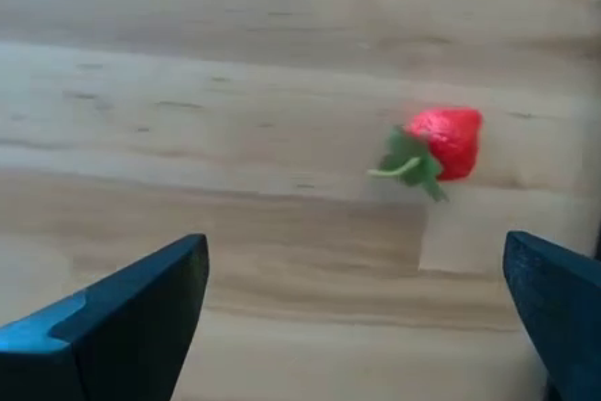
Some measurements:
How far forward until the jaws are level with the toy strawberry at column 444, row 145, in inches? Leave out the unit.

3.1

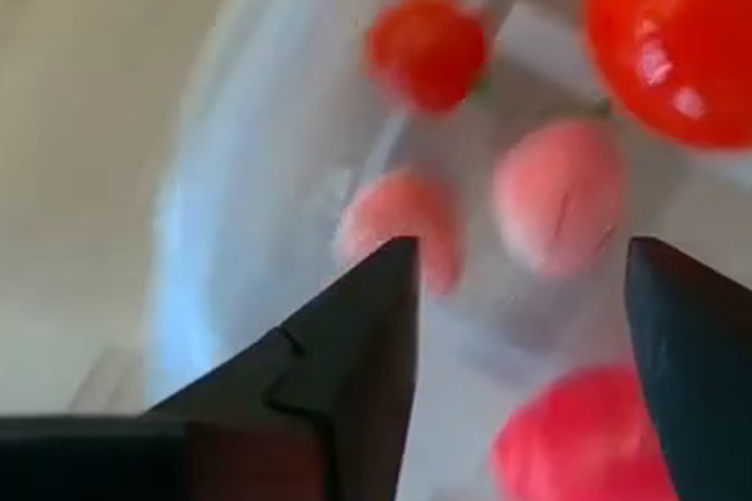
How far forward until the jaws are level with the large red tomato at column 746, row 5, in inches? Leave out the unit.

0.8

